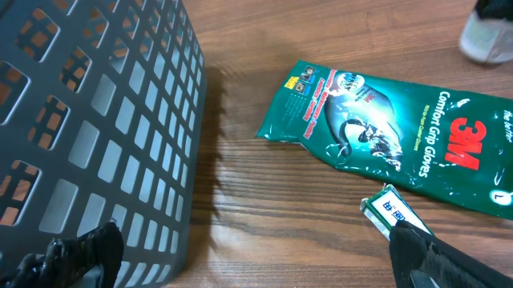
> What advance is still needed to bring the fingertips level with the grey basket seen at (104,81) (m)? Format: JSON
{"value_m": 0.095}
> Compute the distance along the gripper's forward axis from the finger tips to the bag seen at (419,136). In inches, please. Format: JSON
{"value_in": 7.1}
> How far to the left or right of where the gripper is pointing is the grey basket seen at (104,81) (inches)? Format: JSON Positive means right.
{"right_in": -3.8}
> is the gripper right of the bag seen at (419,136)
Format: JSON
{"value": false}
